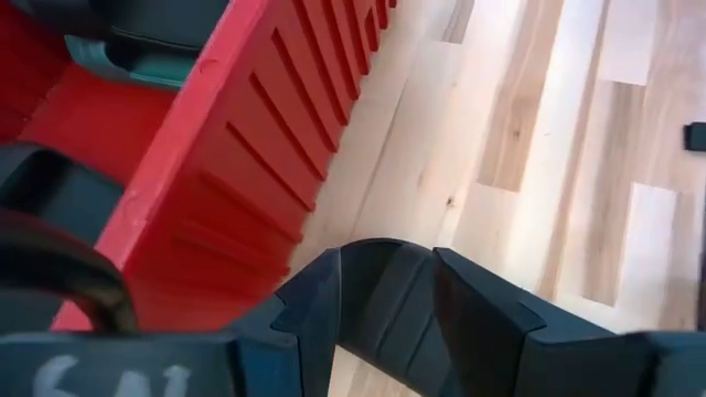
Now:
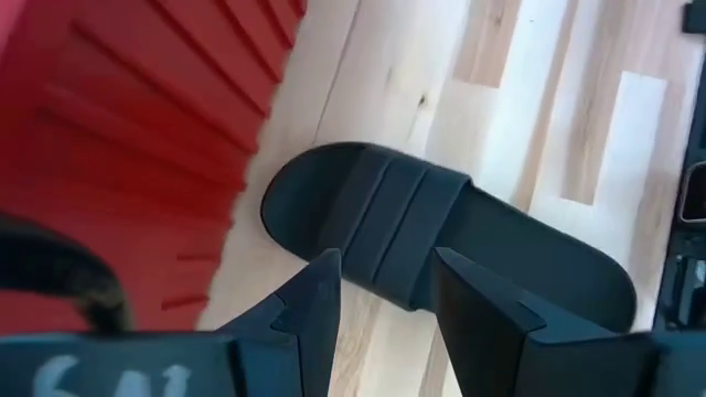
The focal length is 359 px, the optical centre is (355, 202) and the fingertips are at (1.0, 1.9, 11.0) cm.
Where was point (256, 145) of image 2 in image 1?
[300, 235]
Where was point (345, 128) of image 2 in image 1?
[381, 225]
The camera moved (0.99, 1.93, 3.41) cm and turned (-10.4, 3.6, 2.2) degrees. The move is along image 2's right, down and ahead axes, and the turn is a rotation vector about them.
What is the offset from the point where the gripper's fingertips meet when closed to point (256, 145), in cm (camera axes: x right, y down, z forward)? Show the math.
Same point in image 1: (300, 235)
Lens distortion: small
Without the rotation = (300, 235) rotated by (10.4, -3.6, -2.2) degrees = (277, 172)
Shift in y = 172 - 145 = 27 px
Pixels from centre = 172 - 202 = -30 px
Depth = (focal length · move down - pixels from centre · move ahead) / shift = (359 · 1.93 - (-30) · 3.41) / 27 = (692.87 - (-102.3)) / 27 = 795.17 / 27 = 29.5 cm
Right of the camera = (x - centre x) · depth / focal length = (256 - 355) · 29.5 / 359 = -8.1 cm
Down from the camera = (y - centre y) · depth / focal length = (145 - 202) · 29.5 / 359 = -4.7 cm
From the fingertips = (right, down, depth) - fingertips = (-8.1, -4.7, 29.5) - (1.0, 1.9, 11.0) = (-9.1, -6.6, 18.5) cm
Between the fingers? no
